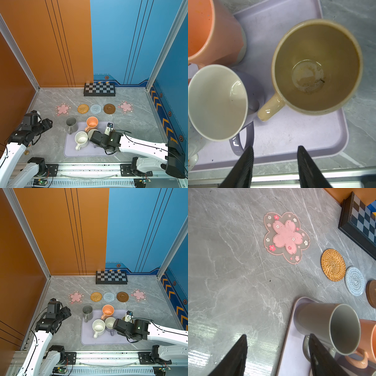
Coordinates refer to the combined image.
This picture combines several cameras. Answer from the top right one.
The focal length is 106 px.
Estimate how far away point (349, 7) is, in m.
0.17
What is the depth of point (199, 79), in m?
0.14
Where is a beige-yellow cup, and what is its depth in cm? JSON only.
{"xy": [317, 65], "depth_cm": 17.8}
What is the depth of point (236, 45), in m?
0.16
